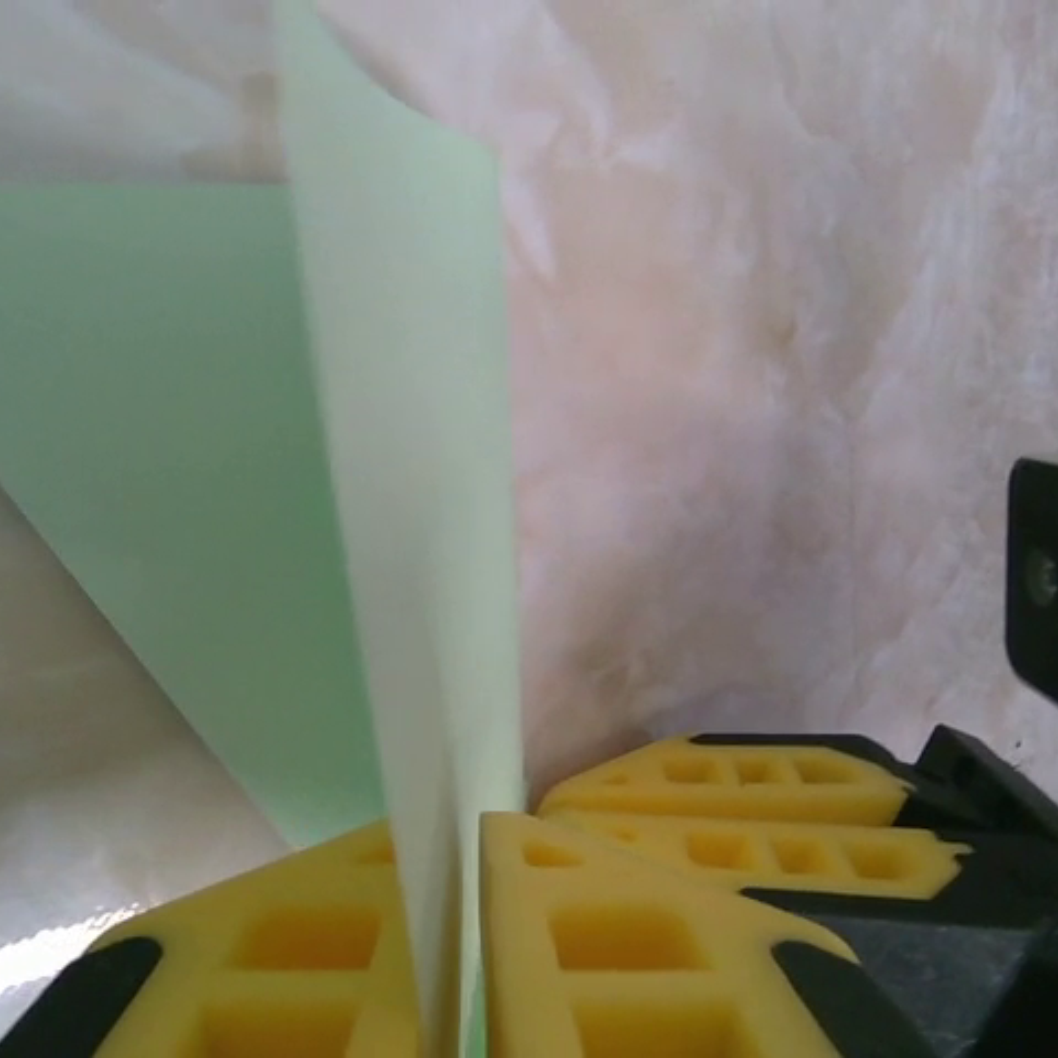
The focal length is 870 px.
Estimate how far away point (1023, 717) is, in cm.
38.3
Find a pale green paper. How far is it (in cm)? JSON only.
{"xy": [106, 336], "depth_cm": 9.4}
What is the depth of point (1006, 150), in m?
0.282
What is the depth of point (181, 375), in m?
0.100
